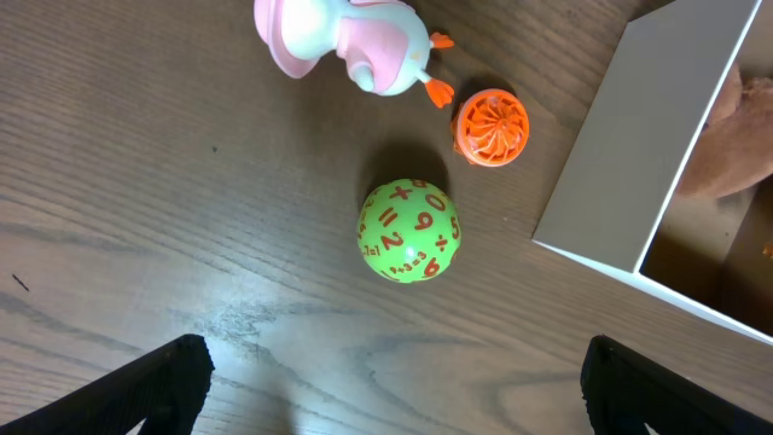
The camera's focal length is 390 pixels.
vertical aim offset for the orange disc, gripper frame (cm) = up 1.2
tool tip to the green number ball along axis (cm) = 12.4
hand lateral shift for the green number ball (cm) = right 1.2
jaw tip to the pink-and-white duck toy at (371, 29) distance (cm) = 18.6
TCP lateral offset to the brown plush toy at (731, 158) (cm) = right 21.2
left or right the orange disc = right
